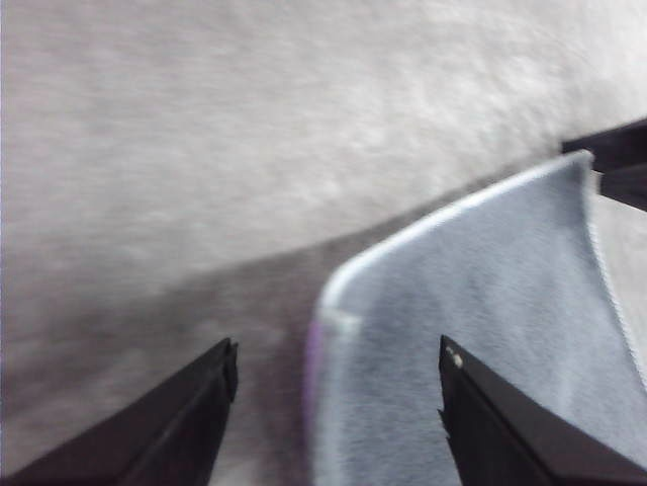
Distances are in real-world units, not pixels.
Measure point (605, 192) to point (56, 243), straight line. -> From point (605, 192) to point (56, 243) it is 254 millimeters.
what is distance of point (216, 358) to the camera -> The distance from the camera to point (216, 358) is 109 millimeters.
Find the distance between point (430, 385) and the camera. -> Relative to the camera, point (430, 385) sits at a depth of 181 millimeters.
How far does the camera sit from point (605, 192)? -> From the lens, point (605, 192) is about 248 millimeters away.
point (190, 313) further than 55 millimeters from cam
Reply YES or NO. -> YES.
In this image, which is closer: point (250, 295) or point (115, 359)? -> Of point (250, 295) and point (115, 359), nearest the camera position is point (115, 359).
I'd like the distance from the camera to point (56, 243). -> Along the camera's viewing axis, point (56, 243) is 119 millimeters out.
